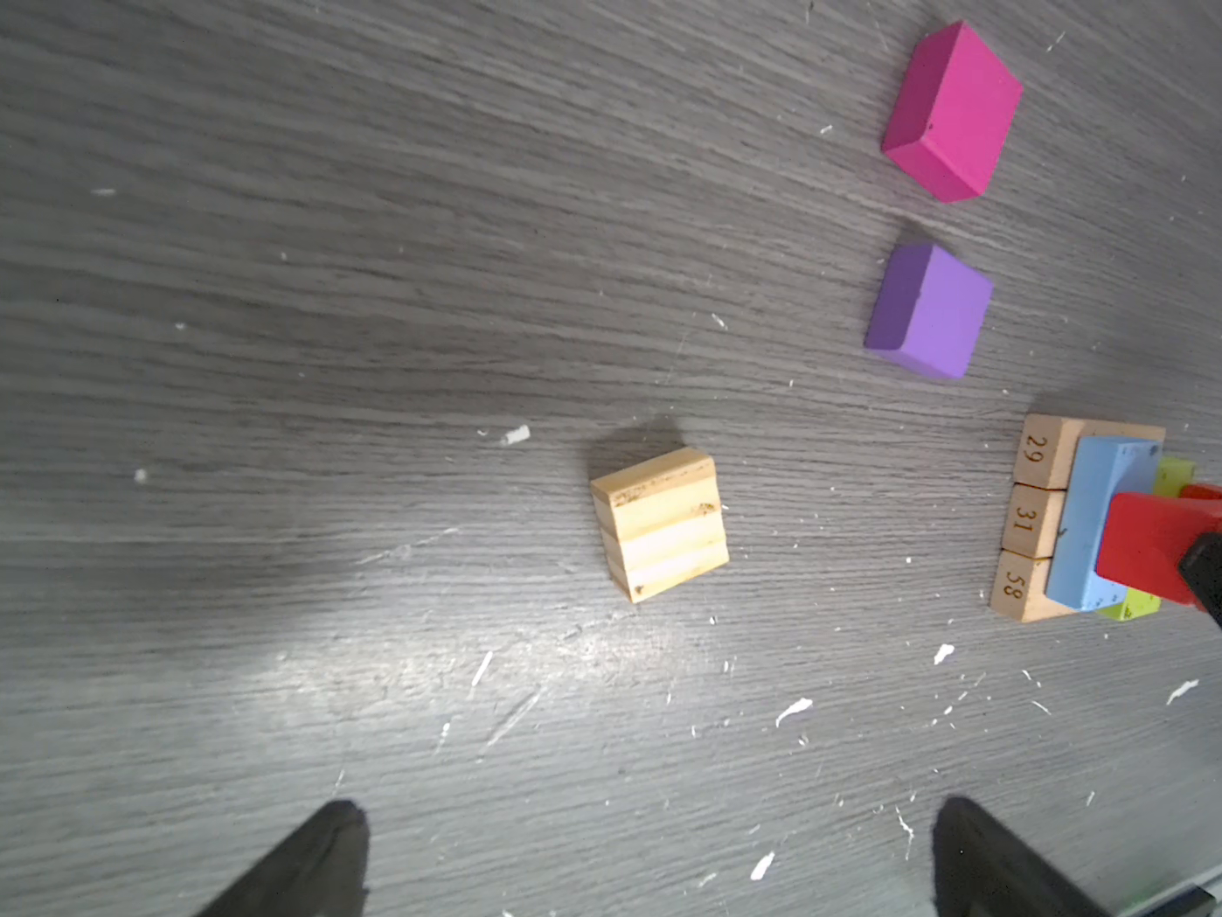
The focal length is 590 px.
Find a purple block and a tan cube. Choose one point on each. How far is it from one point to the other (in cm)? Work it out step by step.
Purple block: at (933, 296), depth ≈ 17.0 cm
Tan cube: at (653, 500), depth ≈ 14.6 cm
Offset in the image plane ≈ 9.8 cm
Depth offset = 17.0 − 14.6 = 2.4 cm
Straight-line distance = √(offset in the image plane² + depth offset²) = √(9.8² + 2.4²) = 10.1 cm
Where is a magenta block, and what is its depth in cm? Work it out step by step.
Pixel: (962, 93)
Opposite edges: (900, 93), (1008, 130)
Apparent size = √((1008 − 900)² + (130 − 93)²) = 114 px
Actual size ≈ 3.3 cm
Distance = focal length × actual size / apparent size = 590 × 3.3 / 114 = 17.1 cm
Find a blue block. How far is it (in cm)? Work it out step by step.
Pixel: (1114, 468)
Opposite edges: (1081, 610), (1122, 437)
Apparent size = √((1122 − 1081)² + (610 − 437)²) = 178 px
Actual size ≈ 6.1 cm
Distance = focal length × actual size / apparent size = 590 × 6.1 / 178 = 20.2 cm
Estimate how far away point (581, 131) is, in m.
0.132
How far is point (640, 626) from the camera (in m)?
0.170
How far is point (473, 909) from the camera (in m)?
0.167
